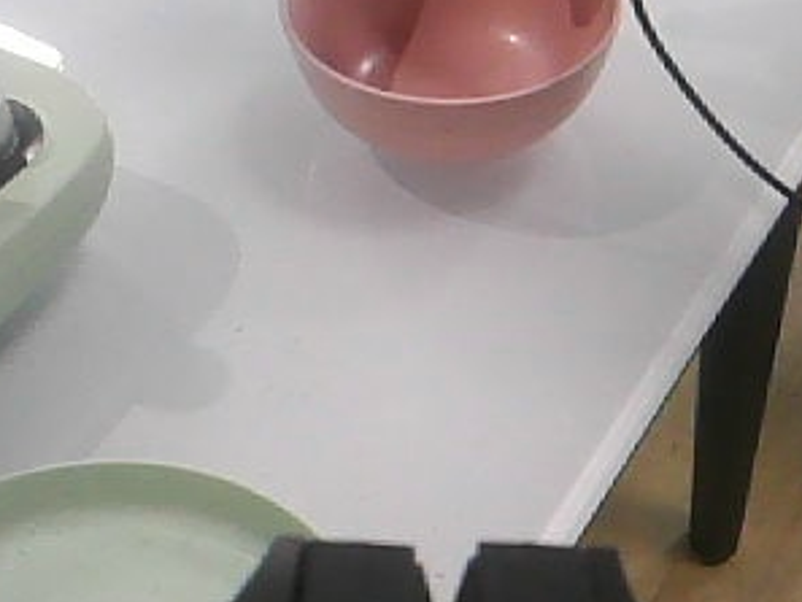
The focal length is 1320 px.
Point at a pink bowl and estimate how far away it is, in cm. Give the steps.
Pixel: (449, 25)
Edges: (287, 32), (614, 32)
Size in pixels = 614 - 287 = 327 px
Actual size ~ 13.0 cm
Depth = focal length * actual size / size in pixels = 1320 * 13.0 / 327 = 52.5 cm
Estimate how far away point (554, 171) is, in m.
0.543
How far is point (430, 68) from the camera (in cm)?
56.5
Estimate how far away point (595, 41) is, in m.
0.534
